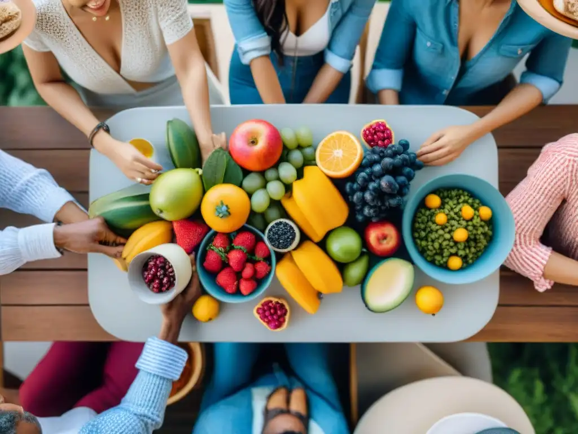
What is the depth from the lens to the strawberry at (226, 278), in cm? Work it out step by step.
Opposite edges: (219, 272), (237, 290)
True size across the view ≈ 5.6 cm
Size in pixels = √((237 − 219)² + (290 − 272)²) = 25 px
Focal length ≈ 410 px
Depth = focal length × true size / size in pixels = 410 × 5.6 / 25 = 91.8 cm
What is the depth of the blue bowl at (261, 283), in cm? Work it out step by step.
Opposite edges: (196, 263), (275, 263)
True size across the view ≈ 17.7 cm
Size in pixels = 275 − 196 = 79 px
Depth = focal length × true size / size in pixels = 410 × 17.7 / 79 = 91.9 cm
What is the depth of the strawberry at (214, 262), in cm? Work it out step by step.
Opposite edges: (213, 250), (213, 273)
True size across the view ≈ 5.1 cm
Size in pixels = 273 − 250 = 23 px
Depth = focal length × true size / size in pixels = 410 × 5.1 / 23 = 90.9 cm
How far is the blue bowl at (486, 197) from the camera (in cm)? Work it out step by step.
Opposite edges: (401, 230), (515, 230)
True size across the view ≈ 25.1 cm
Size in pixels = 515 − 401 = 114 px
Depth = focal length × true size / size in pixels = 410 × 25.1 / 114 = 90.3 cm
